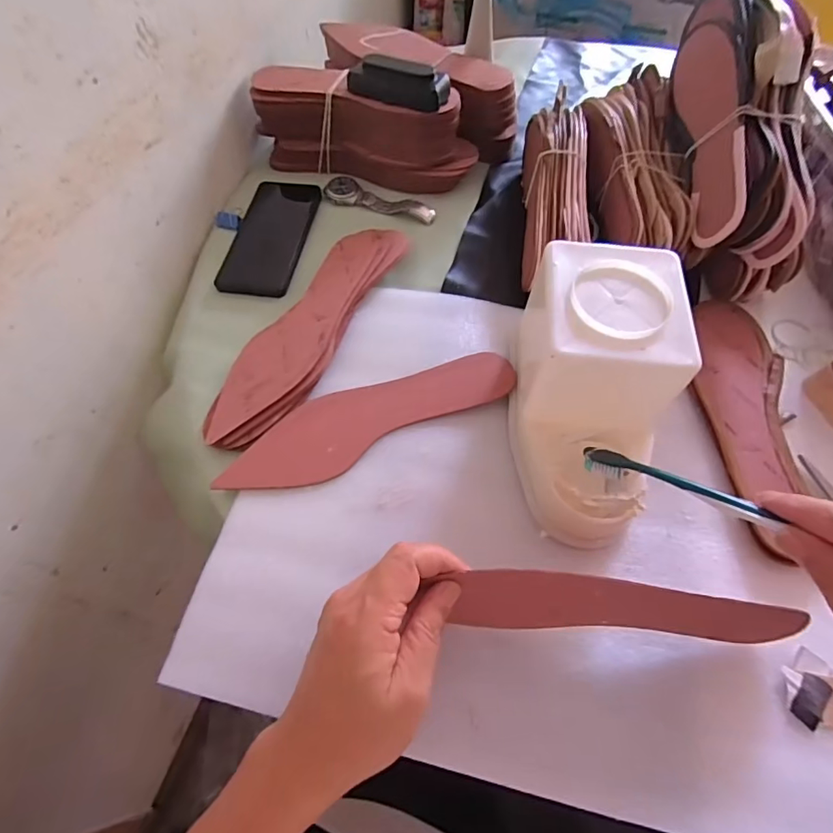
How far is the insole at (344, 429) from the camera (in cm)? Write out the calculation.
Edge pixels: (214, 488), (496, 354)
Real size ≈ 26.4 cm
Size in pixels = √((496 − 214)² + (488 − 354)²) = 312 px
Focal length ≈ 500 px
Distance = focal length × real size / size in pixels = 500 × 26.4 / 312 = 42.3 cm
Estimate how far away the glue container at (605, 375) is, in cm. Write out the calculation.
Edge pixels: (624, 246), (583, 548)
Real size ≈ 22.3 cm
Size in pixels = √((624 − 583)² + (548 − 246)²) = 305 px
Distance = focal length × real size / size in pixels = 500 × 22.3 / 305 = 36.6 cm
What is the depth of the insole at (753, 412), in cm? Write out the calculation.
Edge pixels: (718, 301), (752, 500)
Real size ≈ 17.1 cm
Size in pixels = √((752 − 718)² + (500 − 301)²) = 202 px
Distance = focal length × real size / size in pixels = 500 × 17.1 / 202 = 42.3 cm
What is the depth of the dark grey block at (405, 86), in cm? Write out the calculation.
Edge pixels: (348, 71), (449, 94)
Real size ≈ 10.9 cm
Size in pixels = √((449 − 348)² + (94 − 71)²) = 104 px
Distance = focal length × real size / size in pixels = 500 × 10.9 / 104 = 52.4 cm
